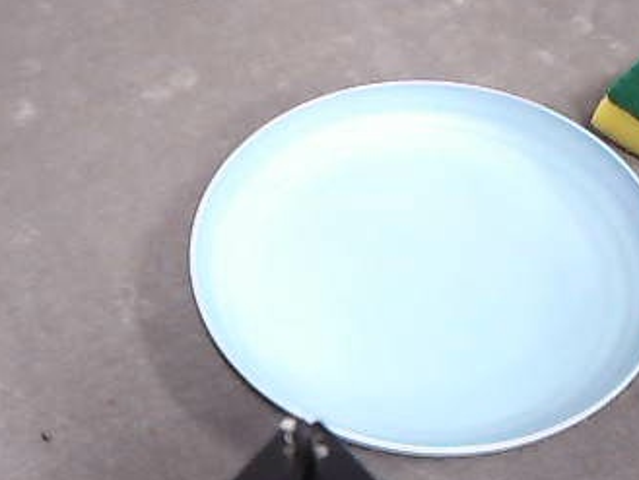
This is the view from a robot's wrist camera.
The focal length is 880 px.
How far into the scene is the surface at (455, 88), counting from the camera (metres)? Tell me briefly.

About 0.441m from the camera.

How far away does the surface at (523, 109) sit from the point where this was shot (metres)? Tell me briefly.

0.432m or so.

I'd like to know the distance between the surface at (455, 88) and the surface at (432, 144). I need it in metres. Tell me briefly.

About 0.030m.

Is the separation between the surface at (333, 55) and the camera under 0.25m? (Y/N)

N

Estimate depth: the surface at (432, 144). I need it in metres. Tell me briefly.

0.439m from the camera.

